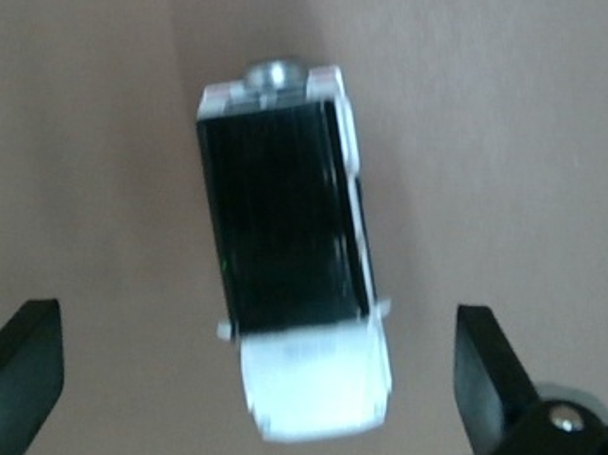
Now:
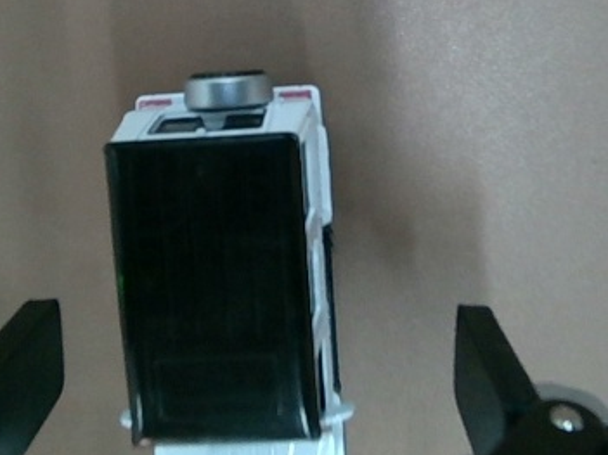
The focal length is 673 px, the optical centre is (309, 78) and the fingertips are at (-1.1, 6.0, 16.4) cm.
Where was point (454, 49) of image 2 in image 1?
[439, 35]
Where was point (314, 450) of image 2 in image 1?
[366, 336]
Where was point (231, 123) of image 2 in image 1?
[281, 98]
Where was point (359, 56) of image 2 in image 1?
[368, 48]
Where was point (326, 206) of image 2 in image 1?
[355, 159]
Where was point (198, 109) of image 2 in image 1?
[255, 90]
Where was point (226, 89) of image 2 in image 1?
[273, 72]
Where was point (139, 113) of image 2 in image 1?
[211, 97]
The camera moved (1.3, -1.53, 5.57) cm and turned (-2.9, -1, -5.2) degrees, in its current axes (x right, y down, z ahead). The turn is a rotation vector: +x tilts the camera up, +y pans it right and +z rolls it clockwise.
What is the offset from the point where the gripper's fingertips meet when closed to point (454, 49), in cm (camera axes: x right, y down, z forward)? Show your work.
In image 1: (439, 35)
Lens distortion: small
With the camera's turn undone = (439, 35) rotated by (2.9, 1, 5.2) degrees = (457, 13)
Shift in y = 13 − 49 = -36 px
Pixels from centre = 13 − 78 = -65 px
Depth = (focal length × move down − pixels from centre × move ahead) ÷ shift = (673 × (-1.53) − (-65) × 5.57) ÷ (-36) = (-1029.69 − (-362.05)) ÷ (-36) = -667.64 ÷ (-36) = 18.5 cm
Right of the camera = (x − centre x) × depth ÷ focal length = (454 − 309) × 18.5 ÷ 673 = 4.0 cm
Down from the camera = (y − centre y) × depth ÷ focal length = (49 − 78) × 18.5 ÷ 673 = -0.8 cm
From the fingertips = (right, down, depth) − fingertips = (4.0, -0.8, 18.5) − (-1.1, 6.0, 16.4) = (5.1, -6.8, 2.1) cm
Between the fingers? no
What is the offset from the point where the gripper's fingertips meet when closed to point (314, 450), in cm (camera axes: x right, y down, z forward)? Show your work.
In image 1: (366, 336)
Lens distortion: small
With the camera's turn undone = (366, 336) rotated by (2.9, 1, 5.2) degrees = (355, 303)
Shift in y = 303 − 450 = -147 px
Pixels from centre = 303 − 78 = 225 px
Depth = (focal length × move down − pixels from centre × move ahead) ÷ shift = (673 × (-1.53) − 225 × 5.57) ÷ (-147) = (-1029.69 − 1253.25) ÷ (-147) = -2282.94 ÷ (-147) = 15.5 cm
Right of the camera = (x − centre x) × depth ÷ focal length = (314 − 309) × 15.5 ÷ 673 = 0.1 cm
Down from the camera = (y − centre y) × depth ÷ focal length = (450 − 78) × 15.5 ÷ 673 = 8.6 cm
From the fingertips = (right, down, depth) − fingertips = (0.1, 8.6, 15.5) − (-1.1, 6.0, 16.4) = (1.2, 2.6, -0.9) cm
Between the fingers? no
